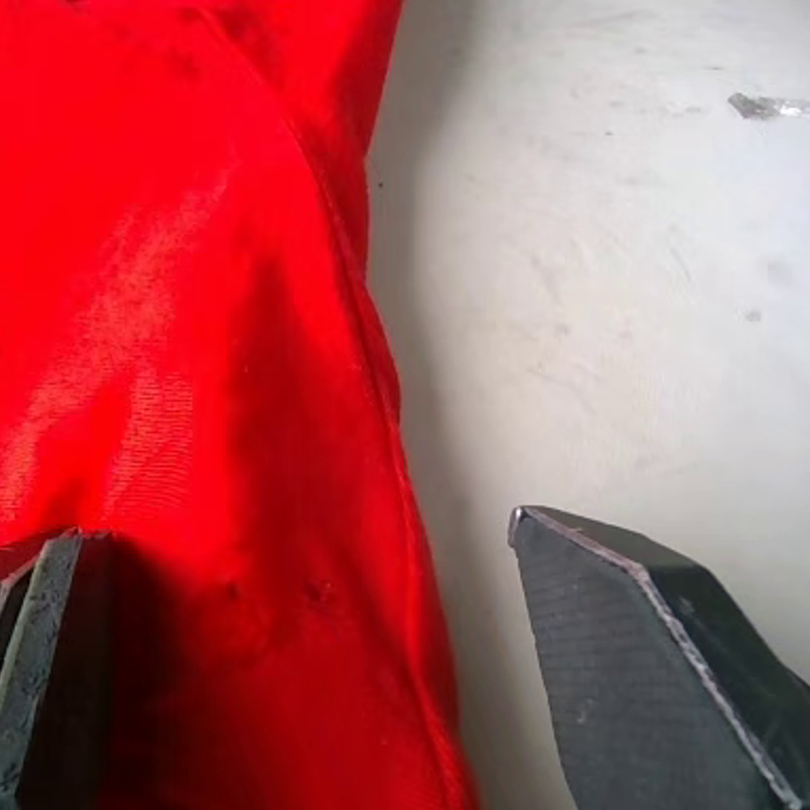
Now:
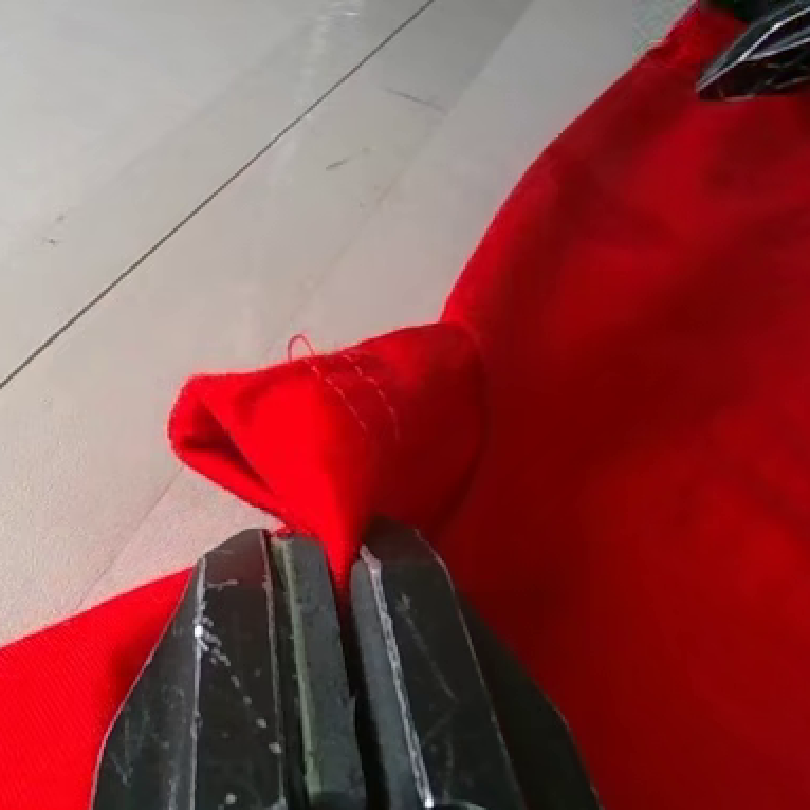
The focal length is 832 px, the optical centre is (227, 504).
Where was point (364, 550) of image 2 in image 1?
on the gripper
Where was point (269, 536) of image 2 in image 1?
on the gripper
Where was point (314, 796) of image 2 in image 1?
on the gripper
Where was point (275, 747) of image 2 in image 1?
on the gripper
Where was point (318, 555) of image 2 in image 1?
on the gripper
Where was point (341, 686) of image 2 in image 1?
on the gripper
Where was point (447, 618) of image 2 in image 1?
on the gripper
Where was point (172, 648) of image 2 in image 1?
on the gripper
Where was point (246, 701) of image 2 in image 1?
on the gripper
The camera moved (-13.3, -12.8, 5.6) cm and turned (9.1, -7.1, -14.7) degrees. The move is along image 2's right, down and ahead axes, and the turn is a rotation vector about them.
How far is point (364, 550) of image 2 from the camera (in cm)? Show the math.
Match in image 1: it moves with the camera, so can't triangulate
Estimated depth ≈ 7.8 cm
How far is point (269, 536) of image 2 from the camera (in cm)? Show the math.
Match in image 1: it moves with the camera, so can't triangulate
Estimated depth ≈ 8.3 cm
